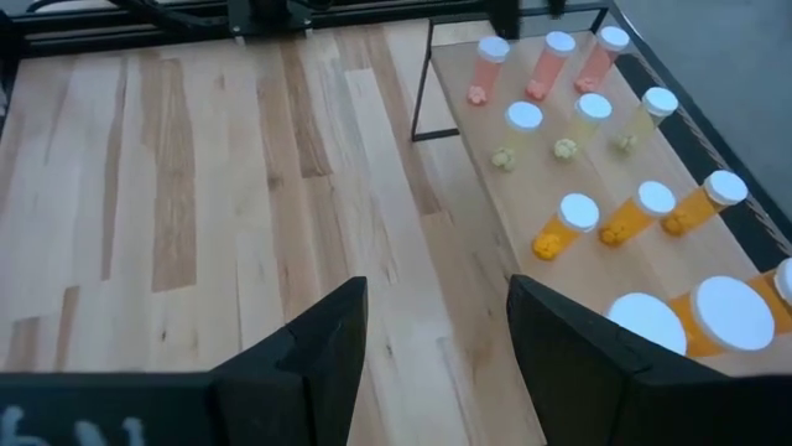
(1) A rangefinder aimed at the pink bottle at (611,36) accidentally measured the white cap at (639,311) instead. Is the resulting reading for the pink bottle at (611,36) too low or too high?
Solution: Too low.
(2) If the gripper needs to reach the pink bottle at (611,36), does it go left or right from the camera's viewpoint?
Solution: Right.
(3) To fix the centring error on the white cap at (639,311), should the camera be rotated right or left?
Solution: Right.
(4) Moving the red-pink bottle at (493,47) only sideways to close the gap with the white cap at (639,311), does it go left or right?
Solution: Right.
